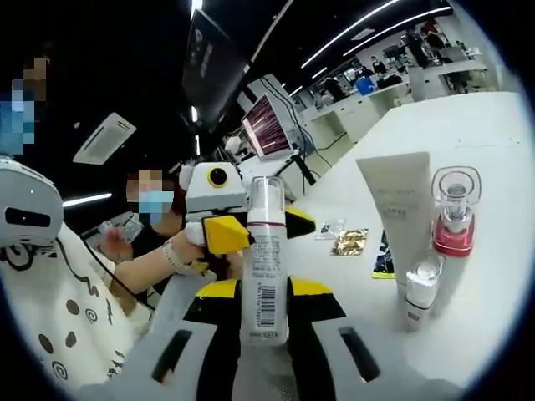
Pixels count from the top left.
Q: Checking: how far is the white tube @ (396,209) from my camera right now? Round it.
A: approx. 11 cm
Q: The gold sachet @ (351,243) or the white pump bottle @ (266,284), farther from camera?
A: the gold sachet
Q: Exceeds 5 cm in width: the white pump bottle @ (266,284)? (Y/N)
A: N
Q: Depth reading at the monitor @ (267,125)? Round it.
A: approx. 64 cm
